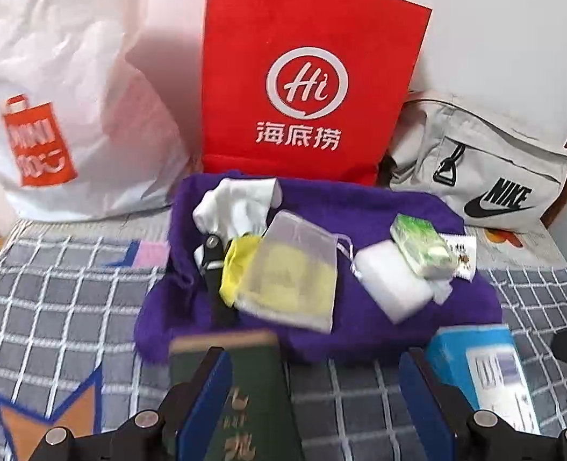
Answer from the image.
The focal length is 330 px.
Query: Determine whether the dark green booklet at (246, 439) is positioned farther from the camera than the white cloth at (235, 207).
Result: no
Query: Any idea how far the green tissue pack at (421, 245) is from the white sponge block at (394, 280)? Tell me briefly.
Result: Looks like 0.049 m.
Query: Depth-wise, how much farther is the pale sling bag at (488, 170) than the white plastic bag at (69, 73)? Tell me briefly.
Result: Roughly 0.175 m.
Query: Is distance camera to the white sponge block at (394, 280) smaller than 0.5 m?
Result: yes
Query: how far away is the surface at (330, 116) from the camera in this shot
Answer in a sentence.
Result: It's roughly 0.356 m from the lens.
Query: What's the distance to the red paper bag at (305, 78) from the camera position? Answer in a sentence.
Result: It's 0.324 m away.
